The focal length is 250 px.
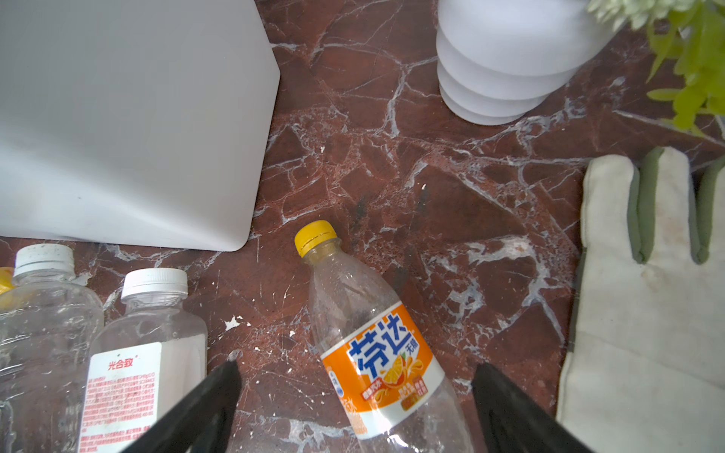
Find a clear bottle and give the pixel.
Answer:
(353,298)

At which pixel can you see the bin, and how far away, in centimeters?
[117,117], 11.1 centimeters

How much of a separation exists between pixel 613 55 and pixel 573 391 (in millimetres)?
286

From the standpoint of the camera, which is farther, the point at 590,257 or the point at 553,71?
the point at 590,257

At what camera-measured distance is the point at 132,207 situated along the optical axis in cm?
13.2

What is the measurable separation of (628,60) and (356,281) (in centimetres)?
32.4

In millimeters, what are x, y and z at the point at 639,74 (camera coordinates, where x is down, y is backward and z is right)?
(-133, -236, 264)

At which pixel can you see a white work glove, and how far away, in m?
(647,314), 0.171 m

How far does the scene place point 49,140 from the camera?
0.091m

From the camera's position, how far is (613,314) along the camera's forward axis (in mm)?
175

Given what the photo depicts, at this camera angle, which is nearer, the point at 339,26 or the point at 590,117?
the point at 590,117

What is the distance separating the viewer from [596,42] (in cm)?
14.6

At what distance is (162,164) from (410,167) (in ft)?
0.601

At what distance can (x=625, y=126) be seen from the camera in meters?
0.223

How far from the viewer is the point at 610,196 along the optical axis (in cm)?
19.4

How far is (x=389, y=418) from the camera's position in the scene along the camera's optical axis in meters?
0.128

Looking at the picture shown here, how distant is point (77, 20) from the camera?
94 millimetres

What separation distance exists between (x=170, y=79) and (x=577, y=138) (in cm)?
30.7

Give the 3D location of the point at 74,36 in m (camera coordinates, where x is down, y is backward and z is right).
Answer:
(-0.067, -0.094, -0.103)

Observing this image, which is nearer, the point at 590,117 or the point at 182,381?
the point at 182,381
